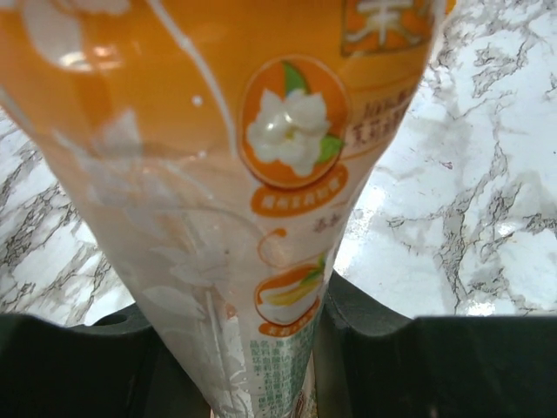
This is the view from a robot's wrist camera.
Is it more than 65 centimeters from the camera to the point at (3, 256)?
No.
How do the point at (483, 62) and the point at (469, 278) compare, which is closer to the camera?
The point at (469, 278).
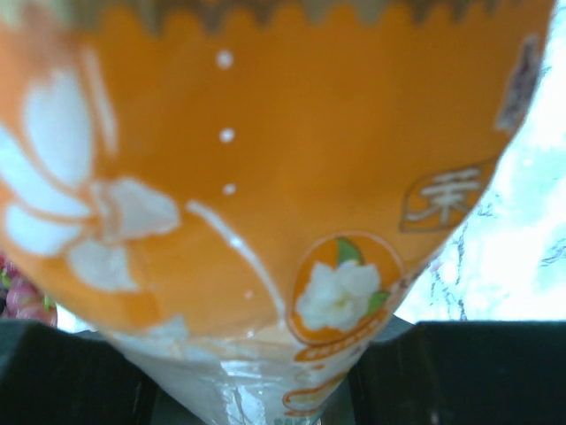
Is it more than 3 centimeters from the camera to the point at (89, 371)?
Yes.
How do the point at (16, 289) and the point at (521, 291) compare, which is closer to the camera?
The point at (521, 291).
